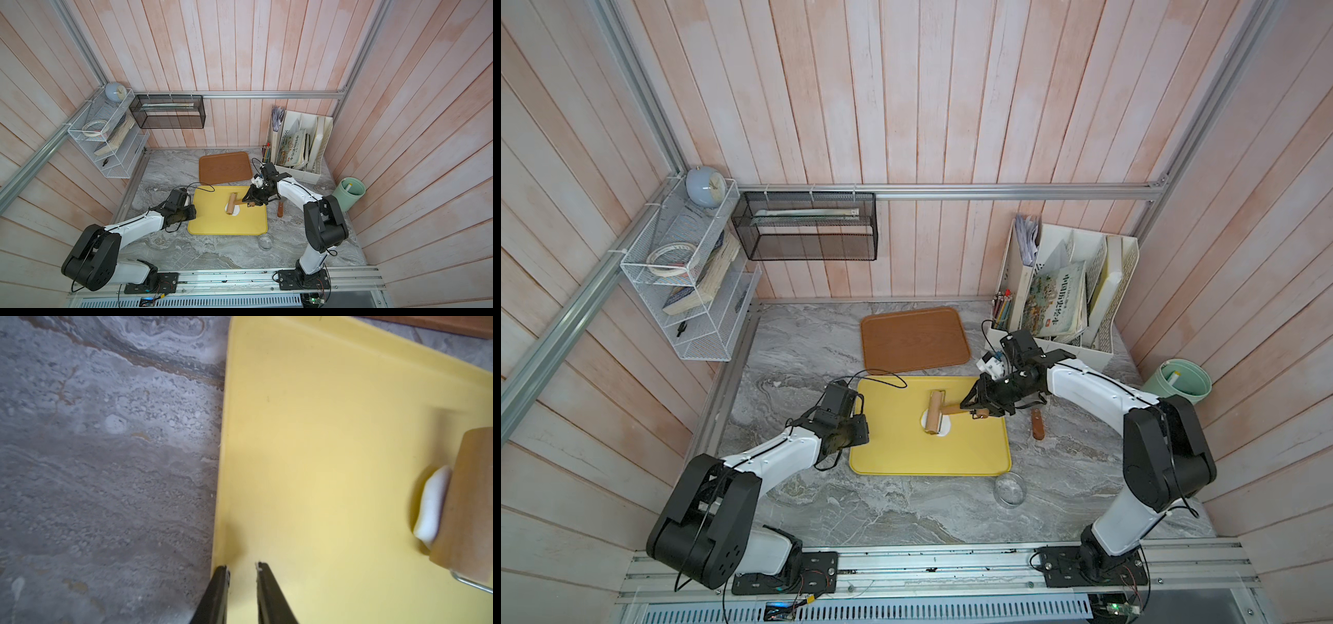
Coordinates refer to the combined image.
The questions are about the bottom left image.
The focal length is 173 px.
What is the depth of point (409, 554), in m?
0.14
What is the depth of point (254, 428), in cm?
11.4
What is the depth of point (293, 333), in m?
0.12
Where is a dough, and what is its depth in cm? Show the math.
Pixel: (432, 507)
Edges: (423, 542), (440, 467)
Size in pixels = sqrt((440 - 423)^2 + (542 - 467)^2) = 77 px
Physical size ≈ 5.9 cm
Depth = focal length * physical size / size in pixels = 173 * 5.9 / 77 = 13.3 cm
